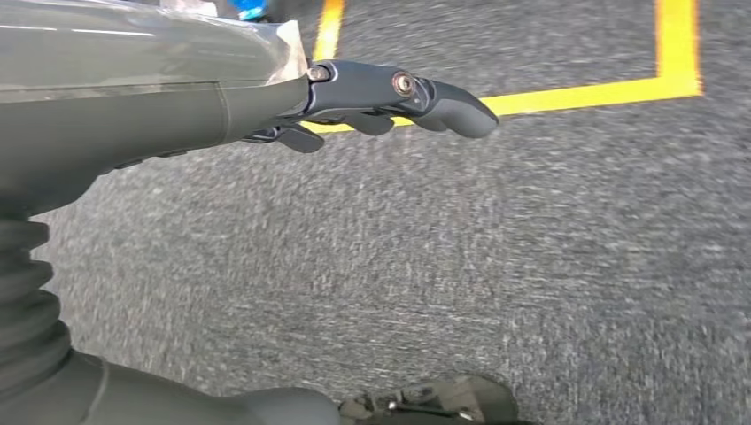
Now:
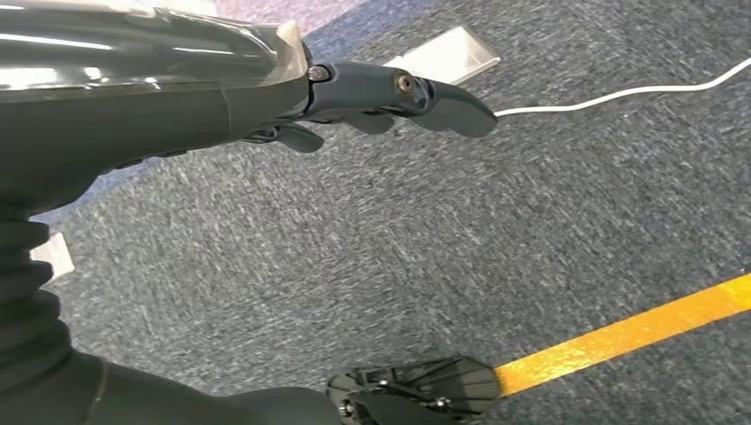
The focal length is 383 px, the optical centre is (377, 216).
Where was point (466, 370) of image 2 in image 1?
[479, 389]
